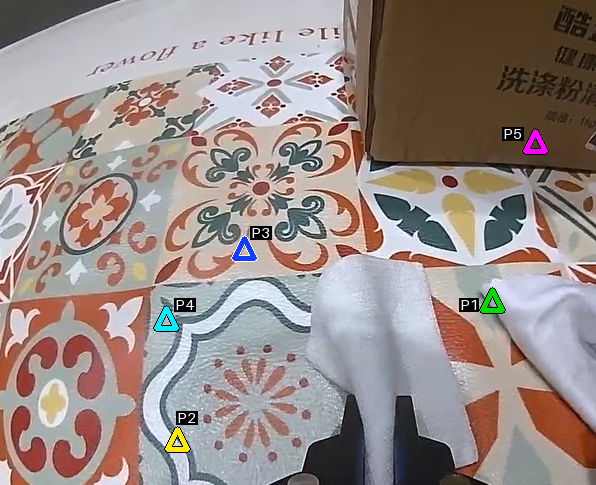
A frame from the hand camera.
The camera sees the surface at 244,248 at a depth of 0.168 meters.
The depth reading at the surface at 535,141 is 0.168 meters.
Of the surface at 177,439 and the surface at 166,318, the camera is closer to the surface at 177,439.
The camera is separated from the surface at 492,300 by 0.138 meters.
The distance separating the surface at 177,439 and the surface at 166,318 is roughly 0.048 meters.
